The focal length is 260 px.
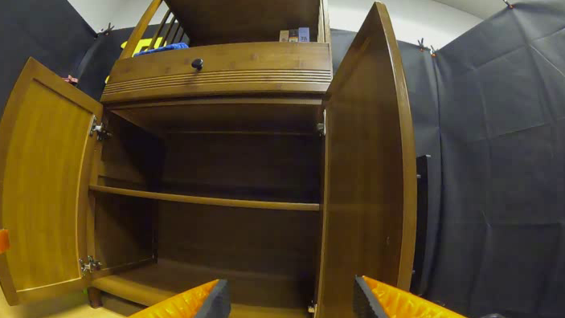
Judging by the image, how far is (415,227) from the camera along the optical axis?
6.03 inches

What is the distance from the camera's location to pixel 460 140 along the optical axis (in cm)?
95.6

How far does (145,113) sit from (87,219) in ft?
1.09

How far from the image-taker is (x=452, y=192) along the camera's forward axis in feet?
3.12

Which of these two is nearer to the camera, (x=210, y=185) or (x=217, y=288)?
(x=217, y=288)

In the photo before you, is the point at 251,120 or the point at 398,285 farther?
the point at 251,120

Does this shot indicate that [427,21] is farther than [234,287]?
Yes

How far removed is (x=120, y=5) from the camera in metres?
1.74

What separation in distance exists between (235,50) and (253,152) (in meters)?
0.38

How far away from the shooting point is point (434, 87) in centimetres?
117.0

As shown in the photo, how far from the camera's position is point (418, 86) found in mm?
1172

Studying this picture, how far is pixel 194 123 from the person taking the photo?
68.2cm

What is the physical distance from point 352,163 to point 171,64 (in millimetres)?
502

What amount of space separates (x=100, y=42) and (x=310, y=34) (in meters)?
1.18

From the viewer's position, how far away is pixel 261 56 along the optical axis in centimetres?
52.4

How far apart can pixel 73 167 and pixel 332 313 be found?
0.60 meters

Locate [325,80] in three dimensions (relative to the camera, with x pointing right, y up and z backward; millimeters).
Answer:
(85, 179, -491)

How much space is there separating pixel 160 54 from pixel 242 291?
73.9 centimetres

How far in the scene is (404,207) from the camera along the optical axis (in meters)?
0.16

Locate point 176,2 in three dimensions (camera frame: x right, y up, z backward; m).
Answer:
(-0.424, 0.706, -0.781)

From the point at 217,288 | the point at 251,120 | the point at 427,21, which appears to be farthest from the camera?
the point at 427,21

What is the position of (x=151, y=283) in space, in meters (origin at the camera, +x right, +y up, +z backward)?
(-0.351, -0.372, -0.543)

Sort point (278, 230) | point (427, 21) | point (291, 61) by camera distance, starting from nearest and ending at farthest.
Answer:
1. point (291, 61)
2. point (278, 230)
3. point (427, 21)
